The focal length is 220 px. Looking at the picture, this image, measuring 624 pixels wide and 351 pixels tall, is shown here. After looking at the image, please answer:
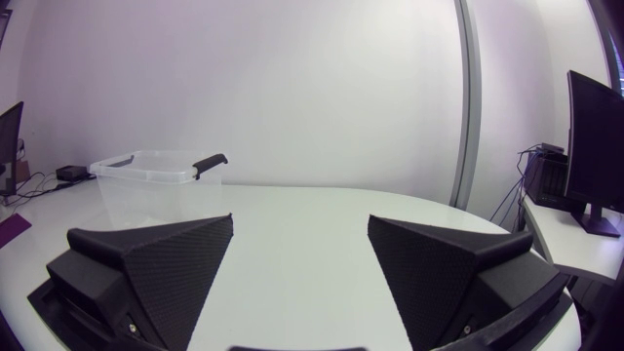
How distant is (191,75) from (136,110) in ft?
1.011

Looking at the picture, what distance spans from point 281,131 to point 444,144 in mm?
670

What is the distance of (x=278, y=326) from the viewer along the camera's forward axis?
23.2 cm

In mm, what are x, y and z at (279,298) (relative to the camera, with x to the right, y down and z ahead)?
(-35, 199, 285)

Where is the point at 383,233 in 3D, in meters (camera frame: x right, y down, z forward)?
(0.034, 0.029, 0.087)

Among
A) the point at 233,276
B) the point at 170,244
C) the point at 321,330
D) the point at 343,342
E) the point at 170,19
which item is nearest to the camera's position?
the point at 170,244

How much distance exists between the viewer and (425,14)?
2.151 feet

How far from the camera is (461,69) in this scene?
0.715 meters

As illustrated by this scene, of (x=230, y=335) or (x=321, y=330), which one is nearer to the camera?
(x=230, y=335)

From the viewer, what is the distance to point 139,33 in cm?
63.9

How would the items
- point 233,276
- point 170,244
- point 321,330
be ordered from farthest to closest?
point 233,276, point 321,330, point 170,244

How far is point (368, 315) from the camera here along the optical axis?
0.816 feet

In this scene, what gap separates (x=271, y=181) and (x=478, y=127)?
2.453 ft

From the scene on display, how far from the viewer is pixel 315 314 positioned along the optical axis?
256 mm

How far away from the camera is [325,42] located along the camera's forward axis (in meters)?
0.695

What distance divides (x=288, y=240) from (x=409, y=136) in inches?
24.33

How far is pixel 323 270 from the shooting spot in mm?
356

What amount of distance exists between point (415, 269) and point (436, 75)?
3.011 feet

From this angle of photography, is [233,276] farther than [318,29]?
No

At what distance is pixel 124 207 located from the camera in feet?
1.072

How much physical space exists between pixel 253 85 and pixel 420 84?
0.632 m

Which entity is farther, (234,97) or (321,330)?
(234,97)

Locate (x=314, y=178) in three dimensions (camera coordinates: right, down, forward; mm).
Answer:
(41, 54, 819)
